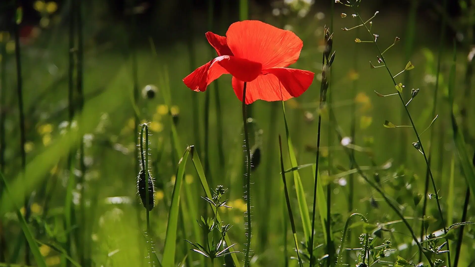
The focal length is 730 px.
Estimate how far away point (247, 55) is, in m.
0.393
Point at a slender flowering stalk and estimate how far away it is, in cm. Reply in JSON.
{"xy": [411, 121], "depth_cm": 35.7}
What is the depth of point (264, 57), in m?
0.392
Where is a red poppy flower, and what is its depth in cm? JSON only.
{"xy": [255, 62], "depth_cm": 38.8}
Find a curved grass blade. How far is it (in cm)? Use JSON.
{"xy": [298, 184], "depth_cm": 42.9}
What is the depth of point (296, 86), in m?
0.392
